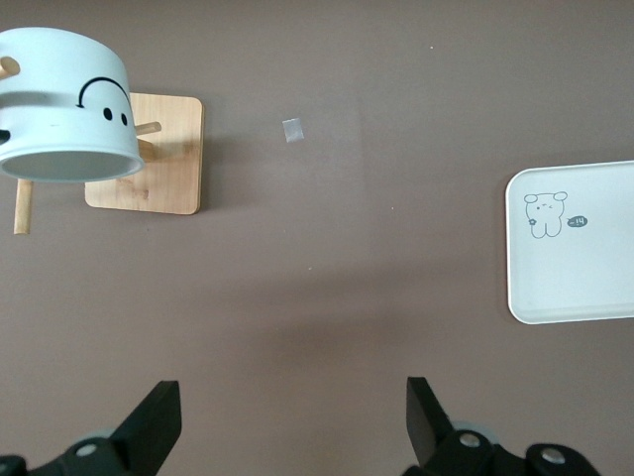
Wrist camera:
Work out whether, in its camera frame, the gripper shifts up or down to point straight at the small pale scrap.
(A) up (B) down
A
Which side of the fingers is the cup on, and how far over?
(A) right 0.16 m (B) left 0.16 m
B
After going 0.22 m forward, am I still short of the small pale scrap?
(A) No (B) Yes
B
